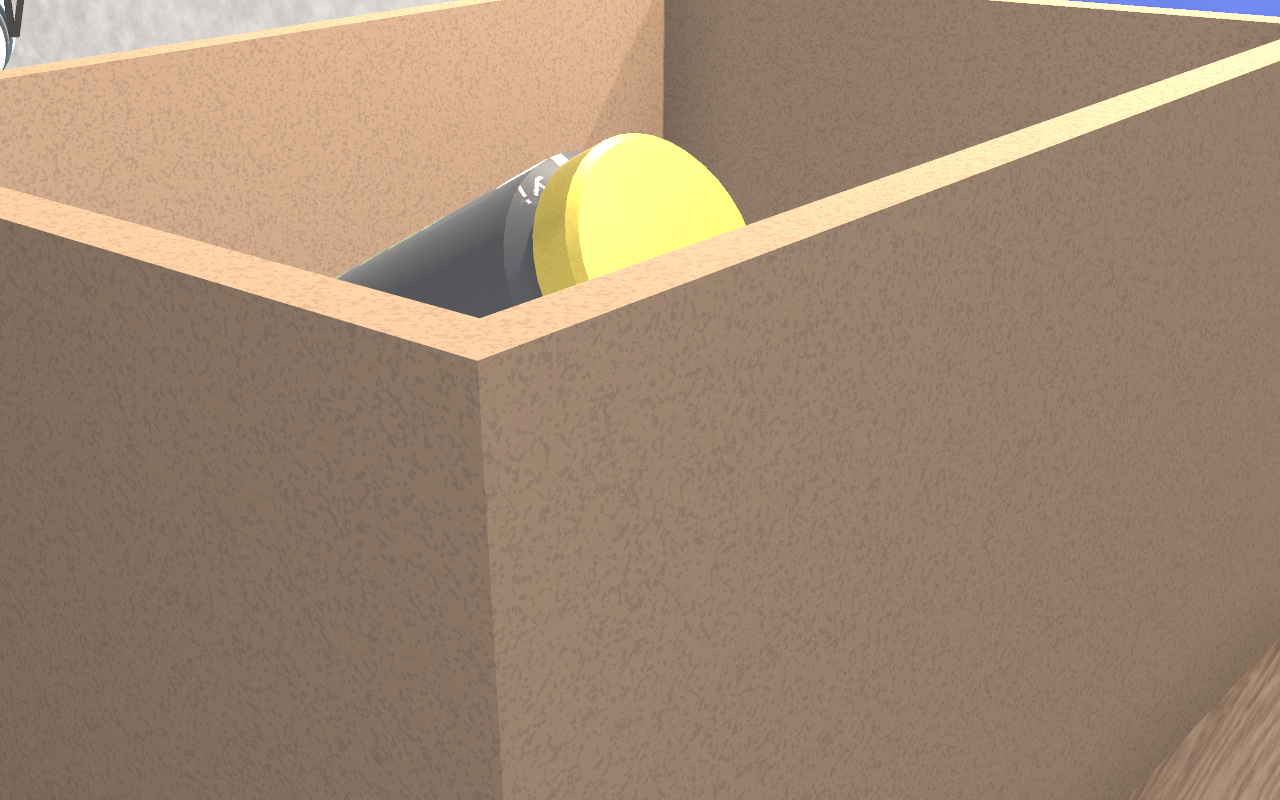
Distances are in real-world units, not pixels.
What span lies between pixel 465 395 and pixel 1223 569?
359 millimetres

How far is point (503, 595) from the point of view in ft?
0.820

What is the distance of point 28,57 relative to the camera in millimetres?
4884

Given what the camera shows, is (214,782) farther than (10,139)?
No

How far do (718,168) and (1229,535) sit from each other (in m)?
0.274

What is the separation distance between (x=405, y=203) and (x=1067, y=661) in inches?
11.72

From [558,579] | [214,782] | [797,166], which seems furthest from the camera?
[797,166]

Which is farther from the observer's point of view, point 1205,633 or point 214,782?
point 1205,633

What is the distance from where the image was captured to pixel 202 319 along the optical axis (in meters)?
0.279

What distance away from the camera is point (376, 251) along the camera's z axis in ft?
1.943

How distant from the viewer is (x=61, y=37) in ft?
15.602

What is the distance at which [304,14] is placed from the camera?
13.509 feet

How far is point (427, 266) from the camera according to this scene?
1.226 feet

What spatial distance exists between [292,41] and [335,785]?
0.320 m

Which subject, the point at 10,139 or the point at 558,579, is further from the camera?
the point at 10,139

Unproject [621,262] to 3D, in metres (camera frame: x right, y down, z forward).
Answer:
(-0.004, -0.030, 0.345)

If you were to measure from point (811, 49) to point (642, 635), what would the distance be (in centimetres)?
41.0

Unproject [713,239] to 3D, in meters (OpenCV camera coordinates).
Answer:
(0.013, -0.029, 0.292)

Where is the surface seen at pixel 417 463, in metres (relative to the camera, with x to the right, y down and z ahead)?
(-0.035, 0.010, 0.250)

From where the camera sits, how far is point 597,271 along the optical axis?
340 mm

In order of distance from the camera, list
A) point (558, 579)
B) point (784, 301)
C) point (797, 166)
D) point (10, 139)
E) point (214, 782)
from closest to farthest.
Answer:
1. point (558, 579)
2. point (784, 301)
3. point (214, 782)
4. point (10, 139)
5. point (797, 166)

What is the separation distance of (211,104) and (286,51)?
0.034m

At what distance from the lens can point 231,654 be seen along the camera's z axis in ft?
1.004
